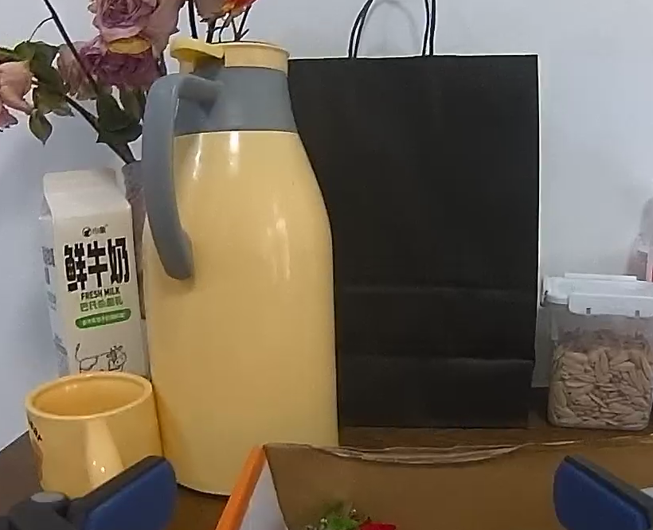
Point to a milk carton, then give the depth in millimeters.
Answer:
(91,271), 481 millimeters

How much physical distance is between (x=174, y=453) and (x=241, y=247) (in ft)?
0.520

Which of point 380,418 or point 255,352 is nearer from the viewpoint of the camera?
point 255,352

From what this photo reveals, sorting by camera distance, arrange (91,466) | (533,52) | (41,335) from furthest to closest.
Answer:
(41,335) → (533,52) → (91,466)

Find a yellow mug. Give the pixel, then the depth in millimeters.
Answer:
[91, 430], 341 millimeters

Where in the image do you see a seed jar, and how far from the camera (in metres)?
[604,356], 0.472 metres

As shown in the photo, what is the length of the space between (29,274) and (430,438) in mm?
524

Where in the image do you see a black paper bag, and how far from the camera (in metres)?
[433, 243], 0.505 metres

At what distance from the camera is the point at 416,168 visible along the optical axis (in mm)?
502

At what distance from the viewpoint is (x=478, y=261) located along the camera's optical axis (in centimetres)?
49.7

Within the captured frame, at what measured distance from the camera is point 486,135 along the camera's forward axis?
482 mm

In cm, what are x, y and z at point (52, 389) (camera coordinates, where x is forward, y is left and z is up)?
(40.8, 20.8, -9.0)

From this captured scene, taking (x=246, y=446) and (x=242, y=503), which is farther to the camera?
(x=246, y=446)

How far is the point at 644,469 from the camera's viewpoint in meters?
0.306

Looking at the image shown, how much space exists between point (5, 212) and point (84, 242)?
0.973ft

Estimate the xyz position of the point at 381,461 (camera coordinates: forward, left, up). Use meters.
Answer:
(0.319, -0.030, -0.110)

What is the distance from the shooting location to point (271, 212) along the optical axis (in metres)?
0.390

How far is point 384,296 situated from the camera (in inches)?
20.35

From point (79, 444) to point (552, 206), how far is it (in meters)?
0.499

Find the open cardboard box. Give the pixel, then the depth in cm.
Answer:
[633,447], 30.7 cm

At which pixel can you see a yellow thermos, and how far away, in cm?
(243, 293), 38.3 cm

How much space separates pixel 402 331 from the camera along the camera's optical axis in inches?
20.33

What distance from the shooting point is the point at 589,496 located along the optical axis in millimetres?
112
